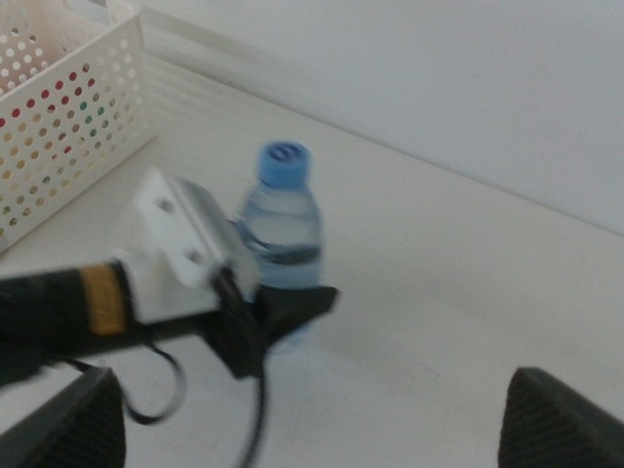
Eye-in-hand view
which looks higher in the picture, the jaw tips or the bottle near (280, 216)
The bottle near (280, 216) is higher in the picture.
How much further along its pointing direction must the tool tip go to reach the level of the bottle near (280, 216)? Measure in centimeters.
Around 25.5 cm forward.
